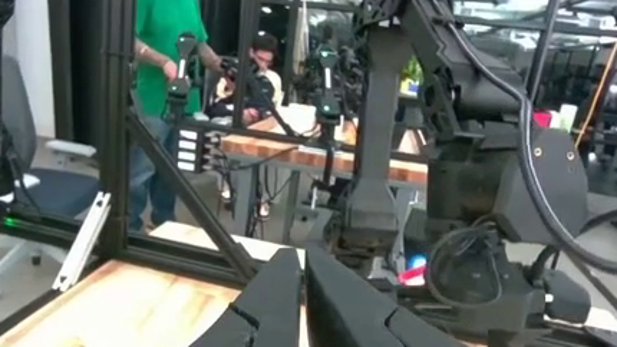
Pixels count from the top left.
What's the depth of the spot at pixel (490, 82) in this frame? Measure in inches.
15.5 in.
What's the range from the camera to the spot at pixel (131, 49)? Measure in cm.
63.3 cm.
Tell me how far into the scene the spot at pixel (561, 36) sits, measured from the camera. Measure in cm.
393.2 cm.
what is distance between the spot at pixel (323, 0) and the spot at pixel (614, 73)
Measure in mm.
2365 mm.
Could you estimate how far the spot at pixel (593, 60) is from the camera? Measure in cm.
392.7 cm.
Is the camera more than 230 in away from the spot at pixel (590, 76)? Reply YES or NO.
NO.
